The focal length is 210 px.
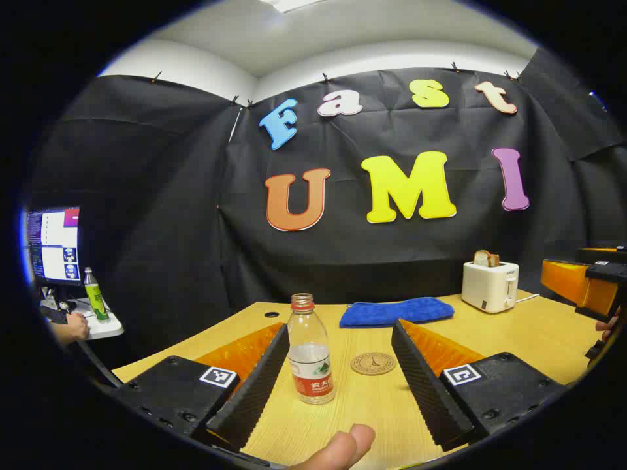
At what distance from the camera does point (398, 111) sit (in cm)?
72.3

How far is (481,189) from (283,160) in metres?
0.85

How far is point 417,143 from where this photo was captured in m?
0.68

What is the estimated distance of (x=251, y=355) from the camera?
0.323 feet

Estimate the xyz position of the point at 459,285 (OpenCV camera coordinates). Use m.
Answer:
(0.534, 0.214, 0.614)

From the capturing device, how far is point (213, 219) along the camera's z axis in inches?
34.94

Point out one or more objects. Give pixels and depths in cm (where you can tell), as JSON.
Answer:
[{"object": "coaster", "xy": [374, 363], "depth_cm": 30.9}, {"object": "water bottle", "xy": [310, 352]}, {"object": "bench", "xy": [534, 333]}]

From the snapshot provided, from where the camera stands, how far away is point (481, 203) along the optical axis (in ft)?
1.88

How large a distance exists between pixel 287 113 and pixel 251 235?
2.496ft

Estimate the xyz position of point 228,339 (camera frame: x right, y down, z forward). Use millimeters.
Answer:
(-235, 303, 453)

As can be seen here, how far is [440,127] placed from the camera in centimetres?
64.8

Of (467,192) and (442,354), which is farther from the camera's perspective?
(467,192)

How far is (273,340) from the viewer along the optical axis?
118 mm

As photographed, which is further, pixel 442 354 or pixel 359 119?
pixel 359 119

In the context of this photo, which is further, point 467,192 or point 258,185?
point 258,185

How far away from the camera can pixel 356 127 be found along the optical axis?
31.05 inches

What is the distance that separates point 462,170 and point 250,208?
89.6cm

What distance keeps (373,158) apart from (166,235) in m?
0.89
